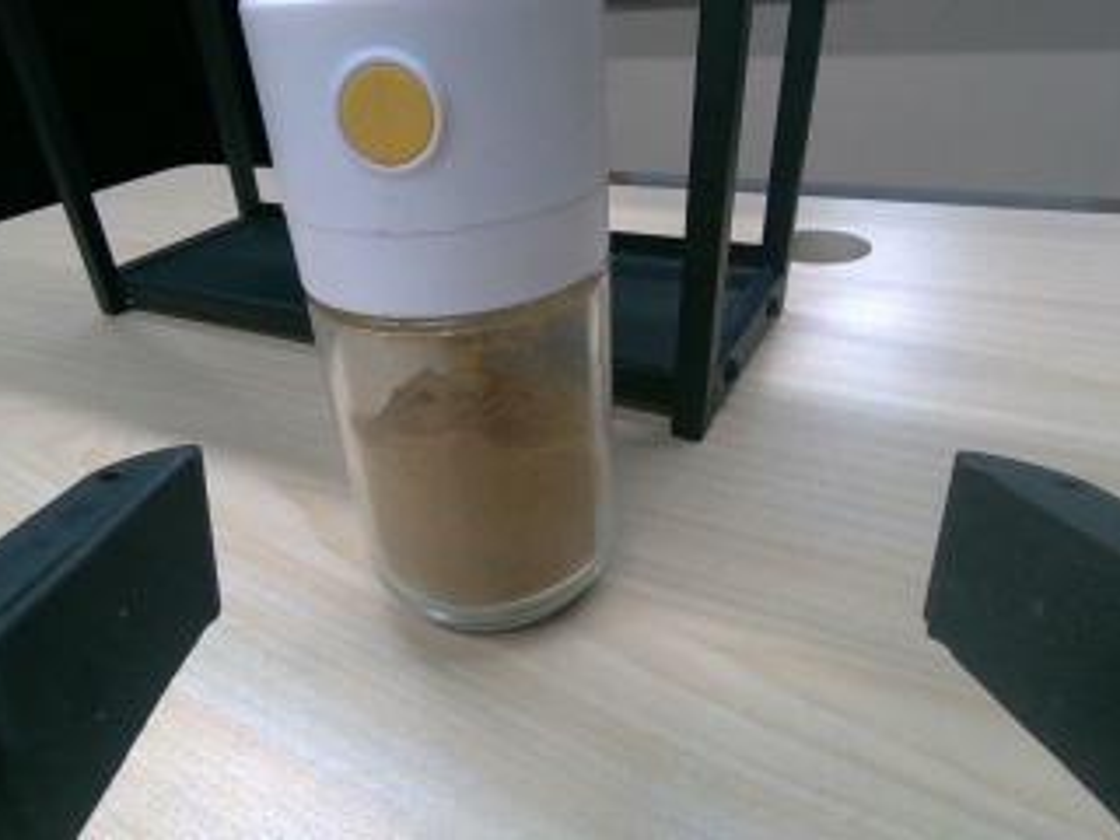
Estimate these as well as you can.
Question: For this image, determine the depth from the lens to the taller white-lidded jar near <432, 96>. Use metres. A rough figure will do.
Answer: 0.09 m

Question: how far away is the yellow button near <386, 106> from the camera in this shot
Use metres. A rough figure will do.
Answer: 0.09 m

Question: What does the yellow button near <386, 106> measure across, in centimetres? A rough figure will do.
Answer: 1 cm

